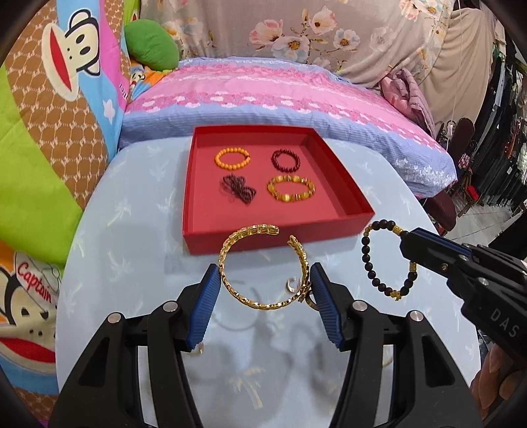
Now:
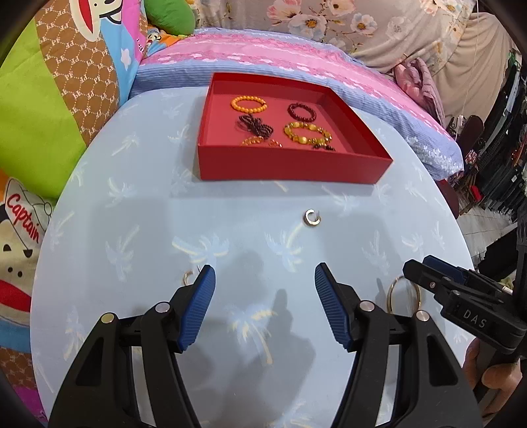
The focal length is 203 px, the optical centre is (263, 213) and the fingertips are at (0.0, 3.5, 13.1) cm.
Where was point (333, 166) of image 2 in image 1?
[316, 227]
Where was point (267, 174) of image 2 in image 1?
[251, 247]
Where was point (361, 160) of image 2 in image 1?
[343, 220]
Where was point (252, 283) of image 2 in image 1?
[243, 347]
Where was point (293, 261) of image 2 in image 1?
[277, 327]
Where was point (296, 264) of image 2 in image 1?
[280, 329]
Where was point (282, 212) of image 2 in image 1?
[266, 284]
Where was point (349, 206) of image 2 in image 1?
[330, 265]
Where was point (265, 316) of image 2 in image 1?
[255, 372]
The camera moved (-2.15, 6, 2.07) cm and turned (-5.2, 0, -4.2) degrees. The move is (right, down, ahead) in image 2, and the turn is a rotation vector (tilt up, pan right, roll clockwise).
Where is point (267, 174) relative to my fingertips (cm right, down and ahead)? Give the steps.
In image 1: (251, 247)
Lens distortion: small
Without the rotation = (251, 247) rotated by (5.2, 0, 4.2) degrees = (249, 227)
Disparity in y = 227 − 174 = 53 px
Pixels from centre = 227 − 213 = 14 px
Depth = (focal length × move down − pixels from centre × move ahead) ÷ disparity = (203 × 6 − 14 × 2.07) ÷ 53 = (1218 − 28.98) ÷ 53 = 1189.02 ÷ 53 = 22.4 cm
Right of the camera = (x − centre x) × depth ÷ focal length = (267 − 263) × 22.4 ÷ 203 = 0.4 cm
Down from the camera = (y − centre y) × depth ÷ focal length = (174 − 213) × 22.4 ÷ 203 = -4.3 cm
From the fingertips = (right, down, depth) − fingertips = (0.4, -4.3, 22.4) − (0.0, 3.5, 13.1) = (0.4, -7.8, 9.3) cm
If I closed now, would that point be between the fingertips? no
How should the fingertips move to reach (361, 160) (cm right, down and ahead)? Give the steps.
In image 1: (343, 220)
Lens distortion: too large to triangulate
Estimated depth ≈ 21.7 cm
Right of the camera ≈ 11.7 cm
Down from the camera ≈ -6.4 cm
From the fingertips = (right, down, depth) − fingertips = (11.7, -6.4, 21.7) − (0.0, 3.5, 13.1) = (11.7, -9.9, 8.6) cm
If I closed now, would that point be between the fingertips? no
